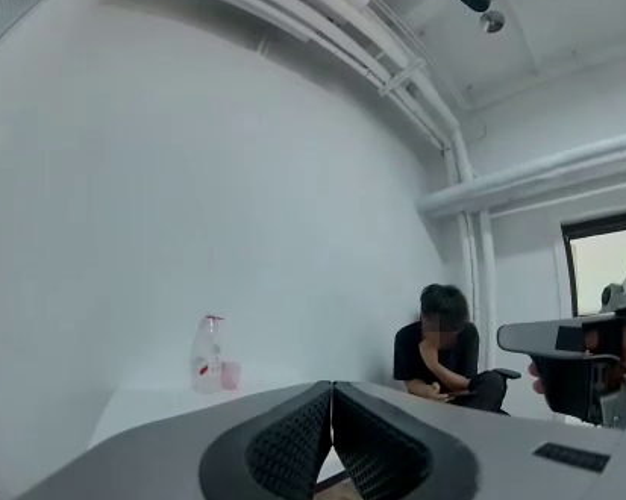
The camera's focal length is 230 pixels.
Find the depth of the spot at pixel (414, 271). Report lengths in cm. Roughly 183.9 centimetres.
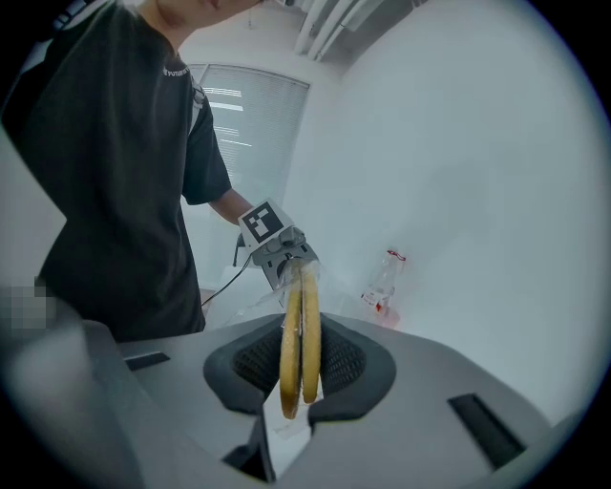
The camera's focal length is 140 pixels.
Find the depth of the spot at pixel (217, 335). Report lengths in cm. Roughly 6.5 centimetres.
